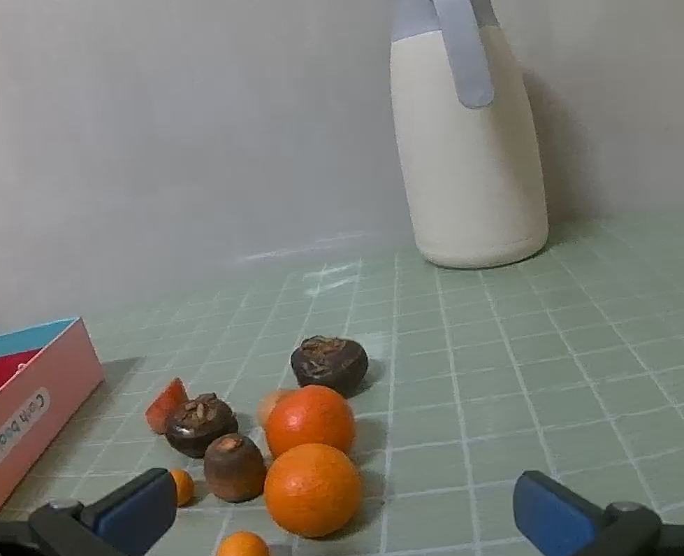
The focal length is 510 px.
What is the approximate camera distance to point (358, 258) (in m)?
0.572

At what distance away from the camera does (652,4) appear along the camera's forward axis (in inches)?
18.13

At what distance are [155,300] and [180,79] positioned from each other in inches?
10.57

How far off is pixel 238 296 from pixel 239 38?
29.7 cm

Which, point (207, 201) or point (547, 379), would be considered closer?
point (547, 379)

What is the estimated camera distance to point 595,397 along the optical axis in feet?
0.801

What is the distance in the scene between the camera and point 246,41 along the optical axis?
54.9 cm

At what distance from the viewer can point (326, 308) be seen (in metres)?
0.450

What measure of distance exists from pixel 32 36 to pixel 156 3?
7.93 inches

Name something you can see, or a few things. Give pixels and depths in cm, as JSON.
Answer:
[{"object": "box", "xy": [11, 436], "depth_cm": 28.1}, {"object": "cream jug", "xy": [465, 122], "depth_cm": 40.9}]

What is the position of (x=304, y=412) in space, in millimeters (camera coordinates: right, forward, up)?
(-17, 227, -60)

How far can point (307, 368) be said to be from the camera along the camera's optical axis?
0.301m

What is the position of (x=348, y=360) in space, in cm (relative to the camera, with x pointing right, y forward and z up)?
(0.4, 30.0, -4.8)

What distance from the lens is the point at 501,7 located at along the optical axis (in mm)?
497

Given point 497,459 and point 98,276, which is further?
point 98,276

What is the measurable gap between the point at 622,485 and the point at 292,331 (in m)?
0.289

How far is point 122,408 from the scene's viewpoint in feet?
1.158

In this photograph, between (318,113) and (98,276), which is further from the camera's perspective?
(98,276)
